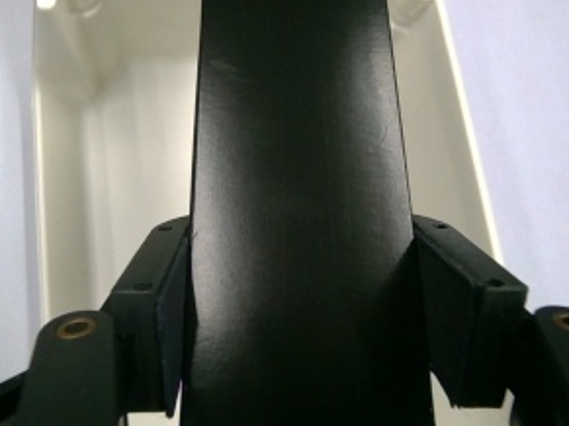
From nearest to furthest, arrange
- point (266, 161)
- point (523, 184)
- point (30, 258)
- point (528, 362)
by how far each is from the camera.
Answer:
point (528, 362)
point (266, 161)
point (30, 258)
point (523, 184)

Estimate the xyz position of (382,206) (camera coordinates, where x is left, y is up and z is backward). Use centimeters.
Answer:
(-2.1, 0.1, -9.1)

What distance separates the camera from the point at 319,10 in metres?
0.107

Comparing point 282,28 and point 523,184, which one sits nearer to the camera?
point 282,28

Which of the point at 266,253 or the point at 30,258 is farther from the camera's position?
the point at 30,258

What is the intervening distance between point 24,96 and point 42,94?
1.93 inches

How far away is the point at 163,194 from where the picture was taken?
0.245 metres

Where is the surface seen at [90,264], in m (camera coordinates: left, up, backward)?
(0.106, -0.028, -0.226)

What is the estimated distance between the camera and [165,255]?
0.079 metres

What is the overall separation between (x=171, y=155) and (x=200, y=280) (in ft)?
0.593

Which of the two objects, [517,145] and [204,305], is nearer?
[204,305]

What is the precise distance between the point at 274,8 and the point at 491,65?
0.295 metres

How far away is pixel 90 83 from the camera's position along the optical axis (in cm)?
22.9

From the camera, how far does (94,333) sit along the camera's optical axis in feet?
0.205

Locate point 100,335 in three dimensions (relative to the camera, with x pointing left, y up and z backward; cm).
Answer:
(2.8, -1.8, -6.2)

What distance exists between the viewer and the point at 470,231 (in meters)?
0.218

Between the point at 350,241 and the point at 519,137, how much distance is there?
306mm

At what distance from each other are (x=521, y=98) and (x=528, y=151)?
0.043 meters

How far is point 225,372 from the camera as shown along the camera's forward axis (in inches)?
3.15

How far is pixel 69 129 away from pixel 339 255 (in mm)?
196

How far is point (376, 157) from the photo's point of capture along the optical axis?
0.309 ft

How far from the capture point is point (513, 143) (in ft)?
1.096

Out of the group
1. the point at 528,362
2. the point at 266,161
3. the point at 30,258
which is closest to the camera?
the point at 528,362
